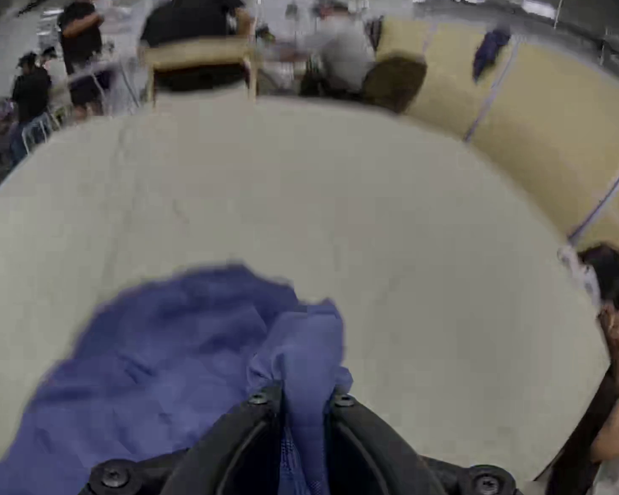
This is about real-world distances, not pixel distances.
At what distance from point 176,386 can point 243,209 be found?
0.233 metres

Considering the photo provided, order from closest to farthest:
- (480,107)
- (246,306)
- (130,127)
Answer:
(246,306)
(130,127)
(480,107)

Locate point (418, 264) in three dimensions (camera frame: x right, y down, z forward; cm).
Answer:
(14.7, 2.0, 30.3)

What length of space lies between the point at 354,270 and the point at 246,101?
0.690m

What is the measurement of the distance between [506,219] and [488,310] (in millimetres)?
370

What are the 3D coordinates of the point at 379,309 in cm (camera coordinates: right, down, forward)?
(7.6, 6.5, 24.5)

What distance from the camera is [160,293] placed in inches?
7.28

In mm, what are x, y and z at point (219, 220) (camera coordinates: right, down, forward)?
(-115, -37, 295)

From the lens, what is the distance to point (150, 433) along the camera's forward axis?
0.368ft

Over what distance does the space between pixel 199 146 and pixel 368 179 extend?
334 millimetres

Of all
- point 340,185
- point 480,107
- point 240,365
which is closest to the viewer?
point 240,365

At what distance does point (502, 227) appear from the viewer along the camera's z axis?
1.464 ft

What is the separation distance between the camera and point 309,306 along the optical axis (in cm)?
20.9

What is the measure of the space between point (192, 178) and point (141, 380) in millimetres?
303

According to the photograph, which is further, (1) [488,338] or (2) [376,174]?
(2) [376,174]

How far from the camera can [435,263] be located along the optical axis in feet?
1.024

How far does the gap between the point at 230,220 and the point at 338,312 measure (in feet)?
0.578

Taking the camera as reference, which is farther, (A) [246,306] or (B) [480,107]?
(B) [480,107]

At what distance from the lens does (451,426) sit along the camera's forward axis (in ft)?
0.541

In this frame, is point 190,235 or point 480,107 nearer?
point 190,235

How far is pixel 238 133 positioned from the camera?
1.587 ft

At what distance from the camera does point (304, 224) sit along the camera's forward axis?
31.3 cm

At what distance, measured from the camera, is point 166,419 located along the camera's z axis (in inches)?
4.84
